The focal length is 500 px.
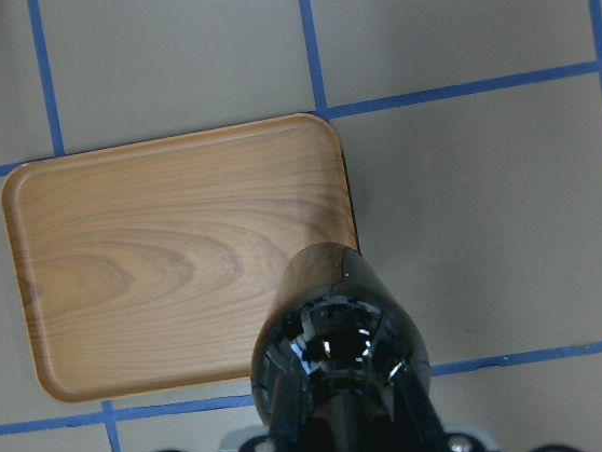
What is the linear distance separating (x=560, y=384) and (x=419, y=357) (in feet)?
1.089

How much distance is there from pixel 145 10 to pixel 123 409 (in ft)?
1.204

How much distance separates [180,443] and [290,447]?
1.311 feet

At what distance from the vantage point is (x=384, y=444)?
0.123 m

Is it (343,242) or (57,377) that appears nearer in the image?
(343,242)

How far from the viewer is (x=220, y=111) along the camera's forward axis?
1.468 ft

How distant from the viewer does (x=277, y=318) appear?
19.1 cm

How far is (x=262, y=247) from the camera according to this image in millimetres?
450

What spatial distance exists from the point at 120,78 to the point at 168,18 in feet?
0.226

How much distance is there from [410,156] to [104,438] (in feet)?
1.269

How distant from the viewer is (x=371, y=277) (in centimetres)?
22.6

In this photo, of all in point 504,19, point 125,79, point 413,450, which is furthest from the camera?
point 125,79

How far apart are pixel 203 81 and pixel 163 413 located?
308 mm

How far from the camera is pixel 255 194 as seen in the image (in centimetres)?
44.8

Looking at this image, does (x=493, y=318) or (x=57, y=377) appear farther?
(x=57, y=377)

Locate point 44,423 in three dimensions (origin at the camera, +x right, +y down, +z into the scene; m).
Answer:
(-0.244, 0.188, 0.479)

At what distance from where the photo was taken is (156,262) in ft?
1.504

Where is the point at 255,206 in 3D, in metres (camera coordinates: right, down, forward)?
(-0.041, -0.017, 0.448)

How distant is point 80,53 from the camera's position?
1.489 ft

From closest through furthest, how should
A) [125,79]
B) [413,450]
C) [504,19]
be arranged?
1. [413,450]
2. [504,19]
3. [125,79]

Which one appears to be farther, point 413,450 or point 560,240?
point 560,240

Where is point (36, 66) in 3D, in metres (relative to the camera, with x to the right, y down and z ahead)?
(-0.242, -0.146, 0.458)

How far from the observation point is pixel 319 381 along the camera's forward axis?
15.9 cm
